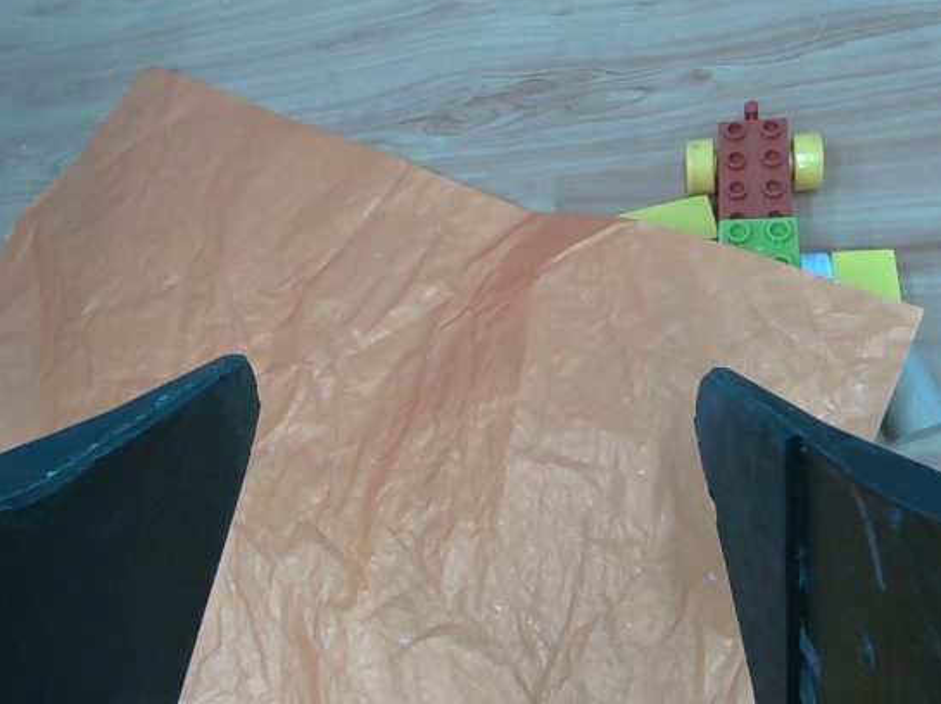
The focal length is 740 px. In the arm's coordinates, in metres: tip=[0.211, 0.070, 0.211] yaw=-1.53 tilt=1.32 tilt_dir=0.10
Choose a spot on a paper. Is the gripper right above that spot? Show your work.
Paper: pixel (475, 558)
Going straight down, the gripper lands at: (600, 505)
Gap right in the picture ≈ -0.057 m
Gap up in the picture ≈ -0.018 m
Picture right, in the arm's axes = (cos(yaw), sin(yaw)) = (cos(-1.53), sin(-1.53)) = (0.041, -0.999)
Picture up, in the arm's axes = (-sin(yaw), cos(yaw)) = (0.999, 0.041)
Move = gap right · picture right + gap up · picture up = -0.057 · (0.041, -0.999) + (-0.018) · (0.999, 0.041) = (-0.020, 0.056) m
Goal = tip + move = (0.211, 0.070) + (-0.020, 0.056) = (0.191, 0.126) m
Distance to move = √((-0.020)² + 0.056²) = 0.059 m
Lined up (within 0.02 m)? 0.059 ≥ 0.02, so no
